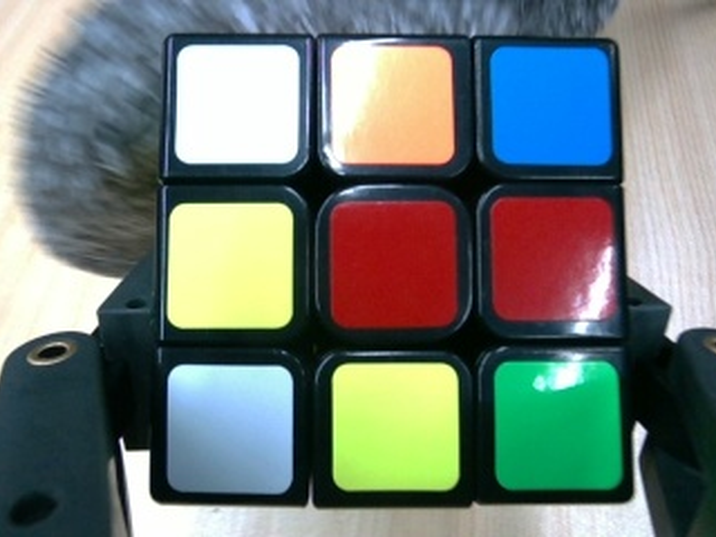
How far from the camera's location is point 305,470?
66 millimetres

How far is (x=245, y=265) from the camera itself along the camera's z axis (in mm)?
68

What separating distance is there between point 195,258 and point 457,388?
0.040 m

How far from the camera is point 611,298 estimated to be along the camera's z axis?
0.068 m

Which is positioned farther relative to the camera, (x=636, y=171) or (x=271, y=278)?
(x=636, y=171)

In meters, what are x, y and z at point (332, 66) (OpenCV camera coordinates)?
(-0.004, -0.028, 0.067)

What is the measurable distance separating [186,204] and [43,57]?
36.5 centimetres

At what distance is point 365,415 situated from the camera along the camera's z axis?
0.065 meters

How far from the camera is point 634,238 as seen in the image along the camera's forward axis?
0.190 metres

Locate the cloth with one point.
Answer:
[81,146]

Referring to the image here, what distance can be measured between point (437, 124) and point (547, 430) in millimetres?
44

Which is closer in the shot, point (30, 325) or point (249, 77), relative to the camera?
point (249, 77)

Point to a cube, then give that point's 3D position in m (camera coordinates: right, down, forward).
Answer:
(392, 269), at (0.005, 0.000, 0.068)

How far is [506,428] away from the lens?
0.218 feet

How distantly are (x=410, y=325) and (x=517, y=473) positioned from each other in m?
0.025

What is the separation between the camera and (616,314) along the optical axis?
68 millimetres

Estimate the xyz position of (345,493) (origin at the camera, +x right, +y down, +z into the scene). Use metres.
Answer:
(-0.002, 0.031, 0.066)

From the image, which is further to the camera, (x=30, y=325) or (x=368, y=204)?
(x=30, y=325)

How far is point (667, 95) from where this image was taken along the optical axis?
220 mm
